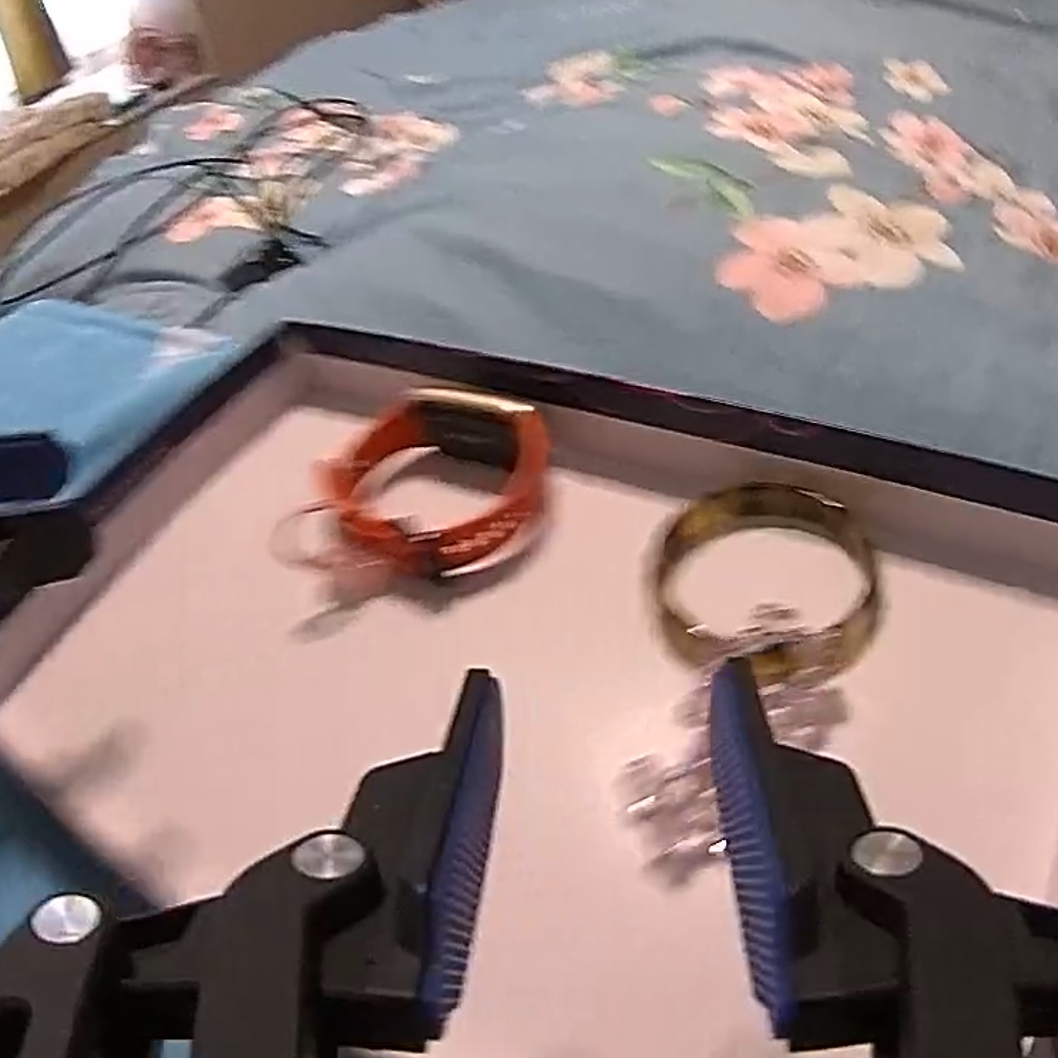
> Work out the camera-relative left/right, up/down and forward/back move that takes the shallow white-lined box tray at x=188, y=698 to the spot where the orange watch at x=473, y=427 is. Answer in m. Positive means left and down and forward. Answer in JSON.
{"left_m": -0.078, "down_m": -0.079, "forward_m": 0.047}
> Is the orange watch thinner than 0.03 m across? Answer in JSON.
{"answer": false}
